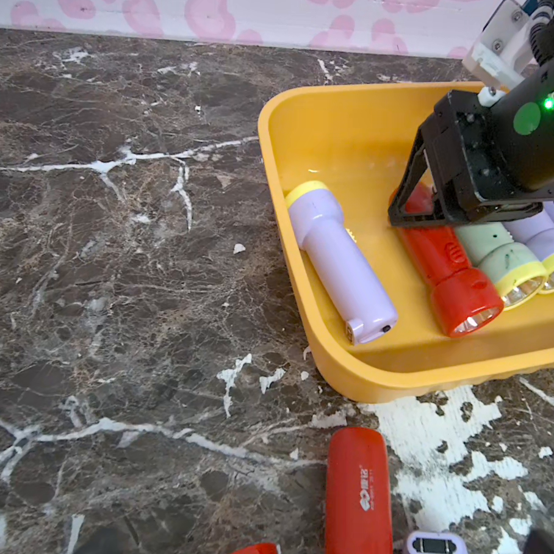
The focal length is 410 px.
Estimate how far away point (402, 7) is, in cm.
51.2
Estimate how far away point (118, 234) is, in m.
0.325
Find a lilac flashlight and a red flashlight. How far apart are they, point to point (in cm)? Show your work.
Lilac flashlight: at (347, 276), depth ≈ 29.4 cm
Red flashlight: at (465, 299), depth ≈ 29.0 cm
Gap across the image ≈ 8.4 cm
Depth gap = 29.4 - 29.0 = 0.4 cm
Total distance = sqrt(gap across the image^2 + depth gap^2) = sqrt(8.4^2 + 0.4^2) = 8.4 cm
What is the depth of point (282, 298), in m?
0.318
